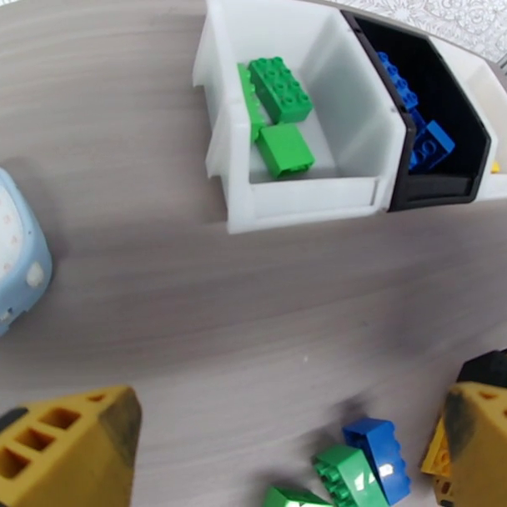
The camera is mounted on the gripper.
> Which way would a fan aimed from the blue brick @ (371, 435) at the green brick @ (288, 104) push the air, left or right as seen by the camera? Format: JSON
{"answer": "left"}
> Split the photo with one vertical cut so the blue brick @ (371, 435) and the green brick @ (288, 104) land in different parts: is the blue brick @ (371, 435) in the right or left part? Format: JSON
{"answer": "right"}
